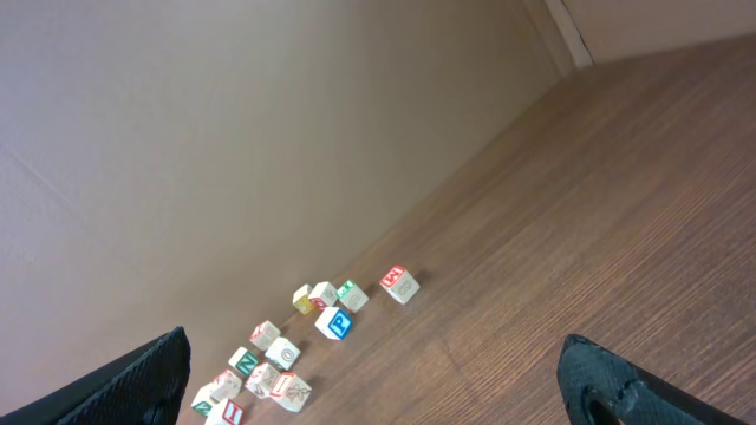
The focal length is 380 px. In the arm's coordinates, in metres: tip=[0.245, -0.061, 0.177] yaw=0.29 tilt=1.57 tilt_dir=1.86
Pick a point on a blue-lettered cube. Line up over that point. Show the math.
Blue-lettered cube: at (334, 322)
Spot straight below the gripper: below the image
Error right in the image ≈ -0.200 m
Error up in the image ≈ 0.314 m
Image right, in the arm's axes = (cos(yaw), sin(yaw)) = (cos(0.29), sin(0.29)) = (0.958, 0.286)
Image up, in the arm's axes = (-sin(yaw), cos(yaw)) = (-0.286, 0.958)
Move = error right × image right + error up × image up = -0.200 × (0.958, 0.286) + 0.314 × (-0.286, 0.958) = (-0.281, 0.244) m
New position = tip + move = (0.245, -0.061) + (-0.281, 0.244) = (-0.036, 0.183) m
Length of the move = √((-0.281)² + 0.244²) = 0.372 m
Lined up before moving (within 0.02 m)? 0.372 ≥ 0.02, so no
